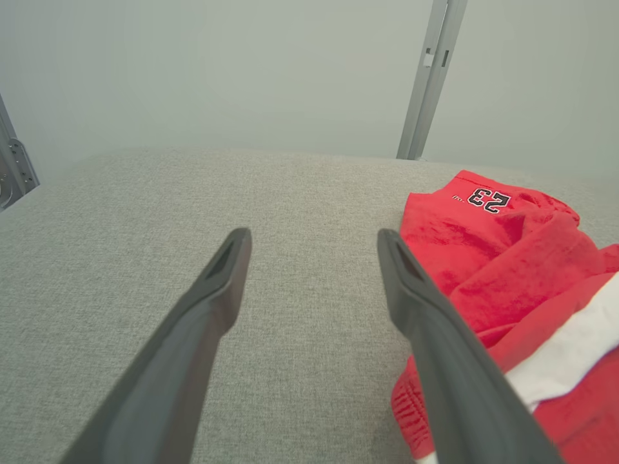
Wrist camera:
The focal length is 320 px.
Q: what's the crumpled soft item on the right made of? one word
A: Fabric
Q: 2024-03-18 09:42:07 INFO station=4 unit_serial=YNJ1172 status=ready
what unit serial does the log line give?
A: It's YNJ1172
Q: Please tell me the depth of the spot at (17, 272) as seen from the camera. In cm, please. No need to be exact.
A: 24 cm.
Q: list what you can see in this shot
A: A red and white garment on a grey speckled surface, two dark gripper fingers, a pale wall and some metal framing.
Q: distance camera the garment at pixel (529, 284)
In cm, please. No need to be exact.
A: 21 cm.
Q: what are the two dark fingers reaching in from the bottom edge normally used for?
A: They're used for gripping and picking things up.
